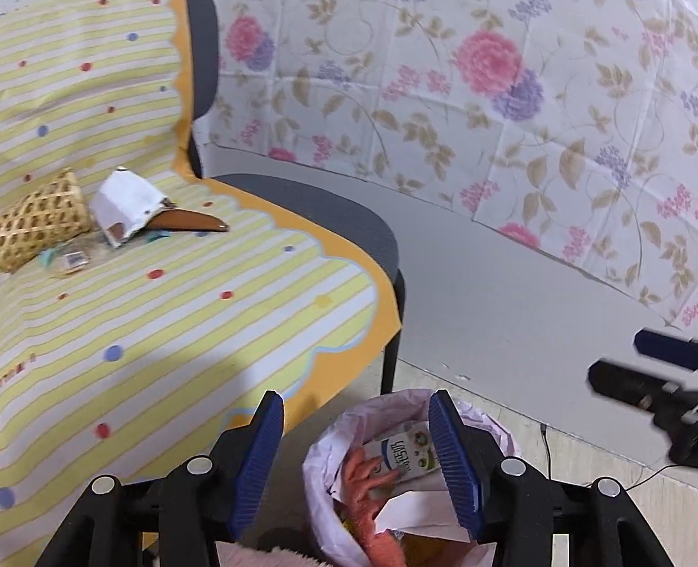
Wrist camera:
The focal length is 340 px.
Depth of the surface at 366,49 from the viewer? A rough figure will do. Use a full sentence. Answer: Relative to the camera, the surface at 366,49 sits at a depth of 0.49 meters.
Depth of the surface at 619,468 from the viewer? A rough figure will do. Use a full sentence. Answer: Relative to the camera, the surface at 619,468 sits at a depth of 0.59 meters.
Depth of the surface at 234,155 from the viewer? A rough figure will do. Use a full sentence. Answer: Relative to the camera, the surface at 234,155 sits at a depth of 0.75 meters.
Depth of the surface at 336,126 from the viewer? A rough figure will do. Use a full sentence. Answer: Relative to the camera, the surface at 336,126 sits at a depth of 0.60 meters.
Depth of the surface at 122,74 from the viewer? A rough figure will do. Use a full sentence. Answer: Relative to the camera, the surface at 122,74 sits at a depth of 0.32 meters.
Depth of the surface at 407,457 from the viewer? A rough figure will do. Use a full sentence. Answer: Relative to the camera, the surface at 407,457 sits at a depth of 0.41 meters.
